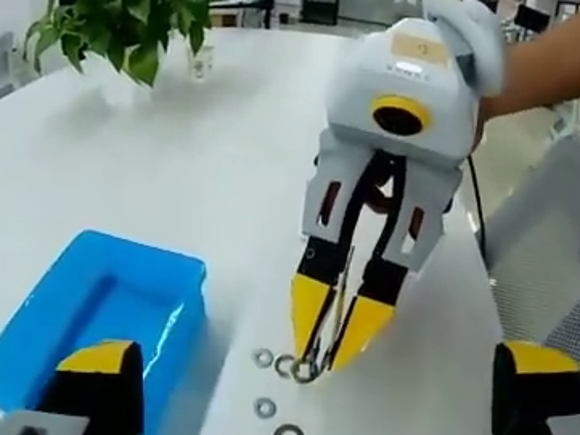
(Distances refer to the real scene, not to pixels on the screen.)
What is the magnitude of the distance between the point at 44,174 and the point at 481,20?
0.54 meters

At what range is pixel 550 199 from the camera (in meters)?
0.28

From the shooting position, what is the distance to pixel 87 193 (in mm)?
380

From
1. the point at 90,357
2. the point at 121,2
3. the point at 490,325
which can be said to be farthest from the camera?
the point at 121,2

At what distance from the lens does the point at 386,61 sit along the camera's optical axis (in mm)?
124

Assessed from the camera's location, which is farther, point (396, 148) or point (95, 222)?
point (95, 222)

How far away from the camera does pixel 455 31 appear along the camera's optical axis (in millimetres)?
127

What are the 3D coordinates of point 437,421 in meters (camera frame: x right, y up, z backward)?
(0.101, -0.148, -0.193)

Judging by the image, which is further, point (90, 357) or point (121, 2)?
point (121, 2)

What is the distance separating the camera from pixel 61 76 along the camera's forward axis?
2.831ft

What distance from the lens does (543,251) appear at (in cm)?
27.3

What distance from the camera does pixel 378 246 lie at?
17.7 cm

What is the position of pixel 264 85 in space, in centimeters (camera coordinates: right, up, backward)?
(-6.3, 30.6, -75.0)

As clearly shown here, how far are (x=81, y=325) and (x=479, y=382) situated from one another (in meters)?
0.32

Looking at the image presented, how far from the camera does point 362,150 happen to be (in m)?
0.19

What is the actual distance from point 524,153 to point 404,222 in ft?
10.41

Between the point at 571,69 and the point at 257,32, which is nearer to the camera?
the point at 571,69

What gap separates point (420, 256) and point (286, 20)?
637.6 centimetres

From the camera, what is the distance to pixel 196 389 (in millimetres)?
212

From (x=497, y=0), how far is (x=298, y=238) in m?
6.62

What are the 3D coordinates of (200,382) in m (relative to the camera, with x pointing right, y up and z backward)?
(-0.065, -0.118, -0.216)

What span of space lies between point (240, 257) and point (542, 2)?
23.235 ft

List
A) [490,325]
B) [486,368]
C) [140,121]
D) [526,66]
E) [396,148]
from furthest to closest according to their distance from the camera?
[140,121] → [490,325] → [486,368] → [526,66] → [396,148]
